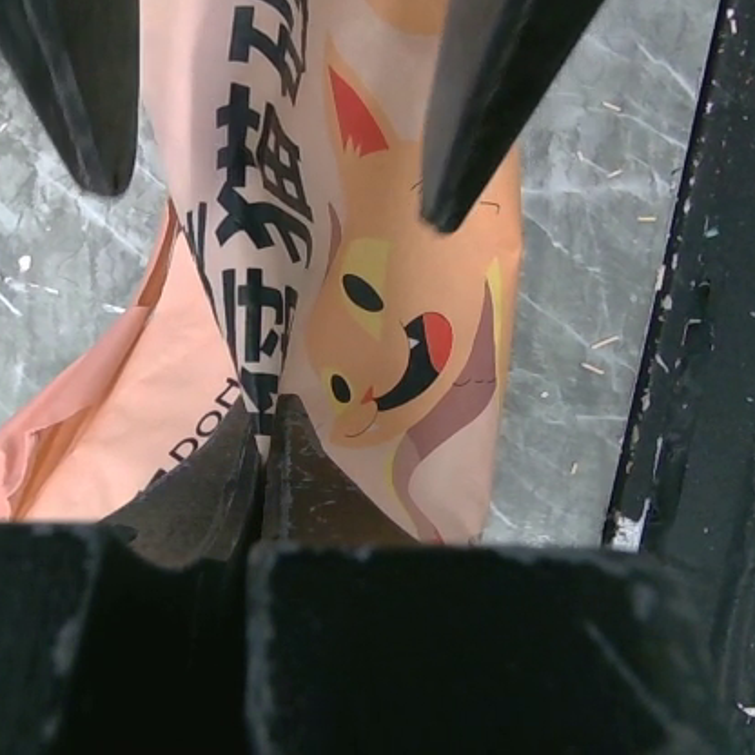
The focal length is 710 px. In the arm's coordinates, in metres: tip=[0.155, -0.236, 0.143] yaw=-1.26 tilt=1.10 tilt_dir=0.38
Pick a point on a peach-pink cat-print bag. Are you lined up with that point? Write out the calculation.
Peach-pink cat-print bag: pixel (300, 282)
Going straight down, the gripper lands at: (276, 408)
Offset right in the picture ≈ 0.011 m
Offset up in the picture ≈ 0.017 m
Picture right, in the arm's axes = (cos(yaw), sin(yaw)) = (cos(-1.26), sin(-1.26)) = (0.306, -0.952)
Picture up, in the arm's axes = (-sin(yaw), cos(yaw)) = (0.952, 0.306)
Move = offset right × picture right + offset up × picture up = 0.011 × (0.306, -0.952) + 0.017 × (0.952, 0.306) = (0.020, -0.005) m
New position = tip + move = (0.155, -0.236) + (0.020, -0.005) = (0.175, -0.241) m
Length of the move = √(0.020² + (-0.005)²) = 0.021 m
Lined up (within 0.02 m)? 0.021 ≥ 0.02, so no
